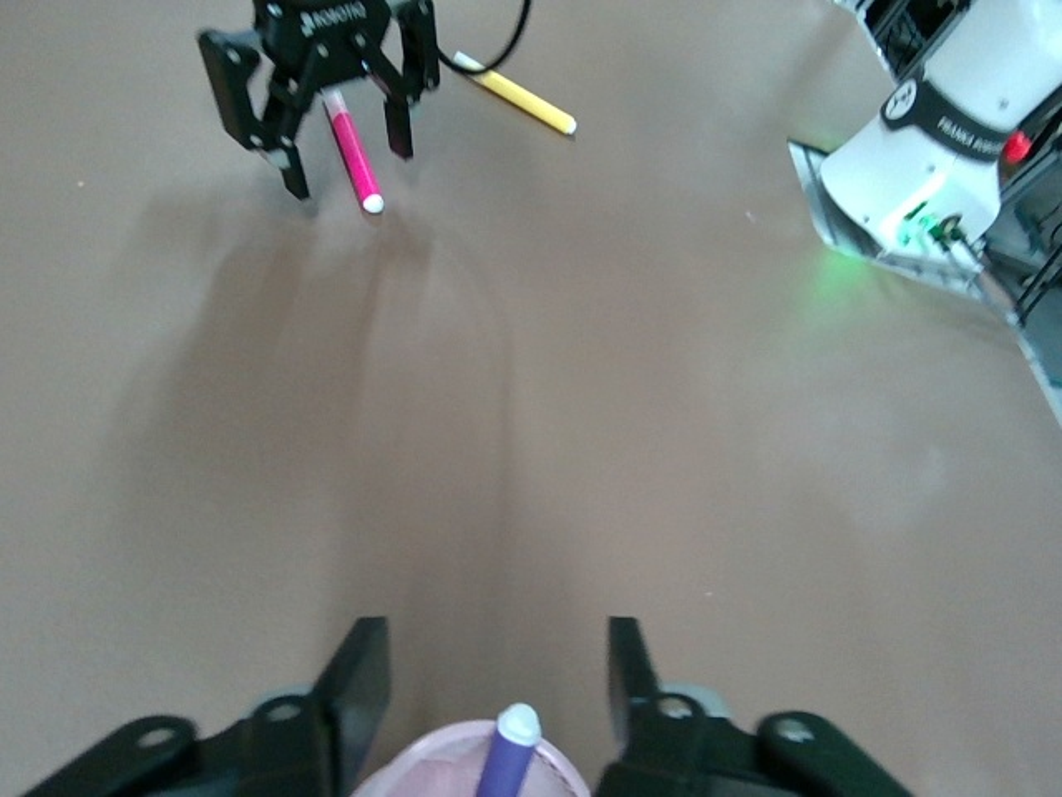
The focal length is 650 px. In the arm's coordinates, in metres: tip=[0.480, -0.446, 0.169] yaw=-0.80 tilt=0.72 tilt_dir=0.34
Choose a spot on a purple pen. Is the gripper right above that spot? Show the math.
Purple pen: pixel (506, 754)
Spot straight below the gripper: (389, 723)
Offset right in the picture ≈ 0.012 m
Offset up in the picture ≈ -0.022 m
Picture right, in the arm's axes = (cos(yaw), sin(yaw)) = (cos(-0.80), sin(-0.80)) = (0.697, -0.717)
Picture up, in the arm's axes = (-sin(yaw), cos(yaw)) = (0.717, 0.697)
Move = offset right * picture right + offset up * picture up = 0.012 * (0.697, -0.717) + (-0.022) * (0.717, 0.697) = (-0.007, -0.024) m
Goal = tip + move = (0.480, -0.446) + (-0.007, -0.024) = (0.473, -0.470) m
Distance to move = sqrt((-0.007)^2 + (-0.024)^2) = 0.025 m
Lined up (within 0.02 m)? 0.025 >= 0.02, so no
